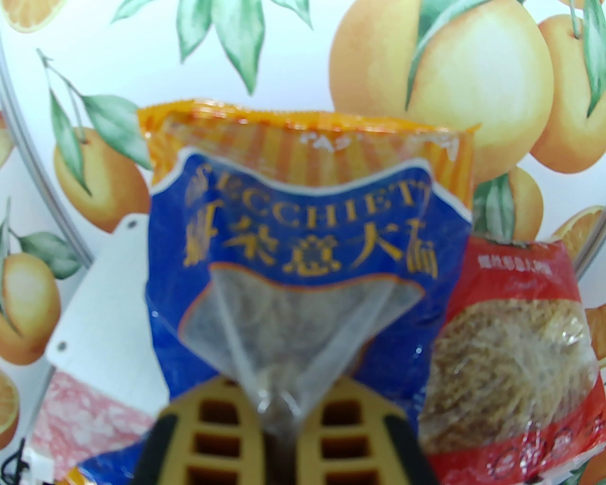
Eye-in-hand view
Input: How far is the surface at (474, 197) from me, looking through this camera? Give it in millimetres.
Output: around 404 mm
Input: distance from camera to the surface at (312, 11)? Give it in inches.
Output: around 11.3 in
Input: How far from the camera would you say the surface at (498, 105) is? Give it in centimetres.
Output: around 30.2 cm
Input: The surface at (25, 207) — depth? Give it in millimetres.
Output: around 526 mm
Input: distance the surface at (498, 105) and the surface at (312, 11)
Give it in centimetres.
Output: around 25.5 cm
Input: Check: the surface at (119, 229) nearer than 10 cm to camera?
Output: no
